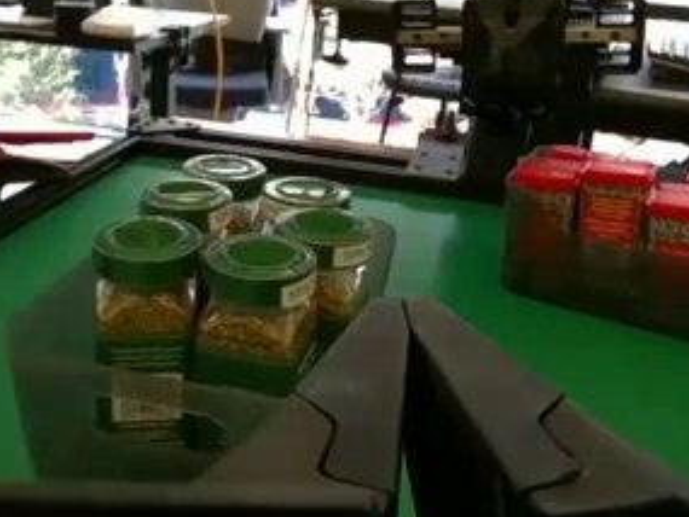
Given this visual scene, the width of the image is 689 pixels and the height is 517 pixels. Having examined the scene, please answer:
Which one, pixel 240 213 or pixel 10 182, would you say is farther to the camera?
pixel 10 182

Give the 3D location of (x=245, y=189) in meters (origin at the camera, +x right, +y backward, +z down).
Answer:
(-0.052, -0.411, -0.037)

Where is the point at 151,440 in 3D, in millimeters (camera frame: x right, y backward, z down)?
(-73, -300, 69)

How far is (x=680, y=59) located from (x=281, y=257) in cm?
98.4

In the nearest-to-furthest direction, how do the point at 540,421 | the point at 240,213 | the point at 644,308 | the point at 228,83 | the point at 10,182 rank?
the point at 540,421 → the point at 240,213 → the point at 644,308 → the point at 10,182 → the point at 228,83

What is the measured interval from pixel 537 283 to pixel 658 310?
0.081 metres

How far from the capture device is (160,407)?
0.296 m

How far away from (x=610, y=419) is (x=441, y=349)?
1.242 feet

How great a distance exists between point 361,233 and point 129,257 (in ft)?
0.340

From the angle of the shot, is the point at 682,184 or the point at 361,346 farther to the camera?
the point at 682,184

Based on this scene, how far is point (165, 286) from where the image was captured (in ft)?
1.043

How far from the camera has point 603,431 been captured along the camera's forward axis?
2.70 inches

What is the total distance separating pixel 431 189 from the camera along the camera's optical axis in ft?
2.476

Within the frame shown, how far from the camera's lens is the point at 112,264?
1.023 ft

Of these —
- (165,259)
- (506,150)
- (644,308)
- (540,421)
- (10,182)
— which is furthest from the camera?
(506,150)

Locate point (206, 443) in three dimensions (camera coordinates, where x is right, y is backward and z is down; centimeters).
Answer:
(-5.2, -29.8, 6.9)

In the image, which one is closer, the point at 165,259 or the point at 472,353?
the point at 472,353

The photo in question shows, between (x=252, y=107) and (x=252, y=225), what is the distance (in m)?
2.545

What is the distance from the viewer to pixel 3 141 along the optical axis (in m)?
3.202

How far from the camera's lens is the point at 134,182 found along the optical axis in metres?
0.722

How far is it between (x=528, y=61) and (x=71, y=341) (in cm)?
36.3

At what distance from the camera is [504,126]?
73.5cm

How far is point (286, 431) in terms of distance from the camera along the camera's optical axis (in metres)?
0.068
